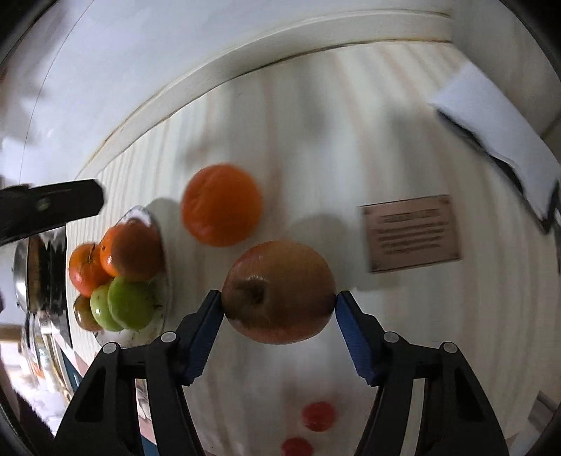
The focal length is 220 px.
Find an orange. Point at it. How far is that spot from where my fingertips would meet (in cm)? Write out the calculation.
Where the fingertips would meet: pixel (281, 298), depth ≈ 12.9 cm
Orange: pixel (221, 203), depth ≈ 13.6 cm
Forward = object depth - fingertip depth = 13.6 - 12.9 = 0.7 cm
Right of the fingertips ≈ -3.9 cm
Down from the fingertips ≈ -5.9 cm
Total distance = √(forward² + right² + down²) = √(0.7² + (-3.9)² + (-5.9)²) = 7.1 cm
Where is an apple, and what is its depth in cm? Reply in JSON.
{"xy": [279, 288], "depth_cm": 9.3}
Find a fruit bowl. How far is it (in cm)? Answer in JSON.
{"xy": [127, 337], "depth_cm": 20.9}
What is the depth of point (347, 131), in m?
0.16
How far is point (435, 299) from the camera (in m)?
0.12
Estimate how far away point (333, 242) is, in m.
0.15
